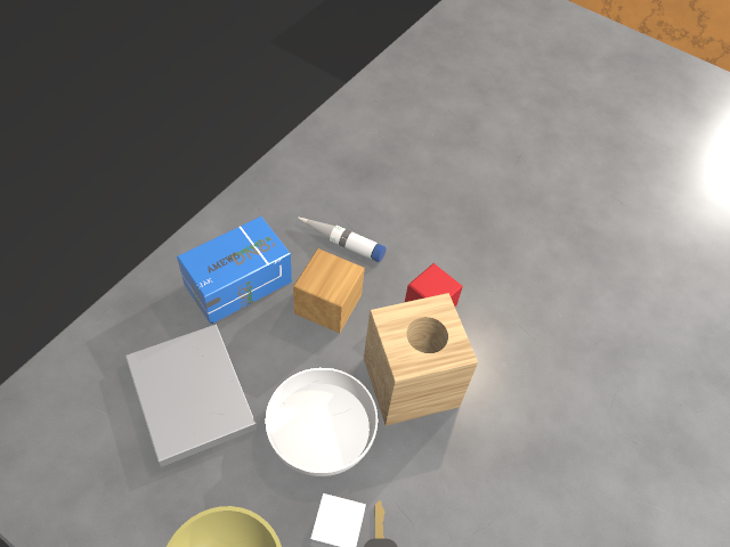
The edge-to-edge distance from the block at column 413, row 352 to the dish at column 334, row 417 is 0.7 cm.
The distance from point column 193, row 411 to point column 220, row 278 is 10.7 cm.
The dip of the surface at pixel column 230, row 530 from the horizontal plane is 48°.
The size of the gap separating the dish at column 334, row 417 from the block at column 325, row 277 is 4.3 cm.
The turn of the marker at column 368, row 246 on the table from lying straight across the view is 27°.
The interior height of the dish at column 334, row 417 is 1.7 cm.
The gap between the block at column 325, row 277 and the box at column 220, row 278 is 1.7 cm.
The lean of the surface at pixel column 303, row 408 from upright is 90°.
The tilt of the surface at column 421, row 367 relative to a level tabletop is 0°.
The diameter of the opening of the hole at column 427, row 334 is 3.0 cm.
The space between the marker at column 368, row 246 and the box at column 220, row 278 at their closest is 4.0 cm.
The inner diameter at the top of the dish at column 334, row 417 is 8.1 cm.
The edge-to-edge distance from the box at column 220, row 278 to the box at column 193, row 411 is 0.8 cm.
